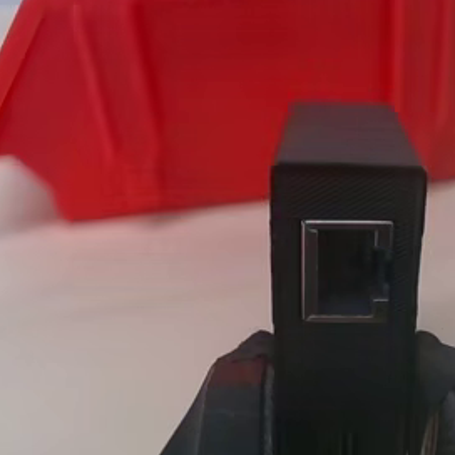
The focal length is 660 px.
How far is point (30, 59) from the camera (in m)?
0.189
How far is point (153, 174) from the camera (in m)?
0.216
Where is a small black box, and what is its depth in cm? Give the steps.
Location: (348, 316)
Edges: (273, 312), (415, 312)
Apparent span = 415 - 273 = 142 px
Actual span ≈ 1.8 cm
Distance = focal length × actual span / apparent span = 660 × 1.8 / 142 = 8.4 cm
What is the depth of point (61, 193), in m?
0.223
